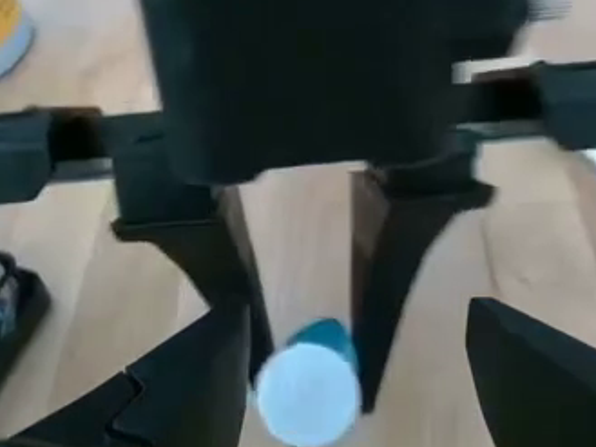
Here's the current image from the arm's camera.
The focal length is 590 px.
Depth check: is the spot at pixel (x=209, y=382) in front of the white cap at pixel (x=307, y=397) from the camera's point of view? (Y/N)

Y

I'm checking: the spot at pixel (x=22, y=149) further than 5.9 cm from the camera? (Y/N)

Y

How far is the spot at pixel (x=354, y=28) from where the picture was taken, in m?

0.082

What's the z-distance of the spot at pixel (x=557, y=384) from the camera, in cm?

7.6

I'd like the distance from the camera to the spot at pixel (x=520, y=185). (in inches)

11.1

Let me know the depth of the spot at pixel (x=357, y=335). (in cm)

16.8

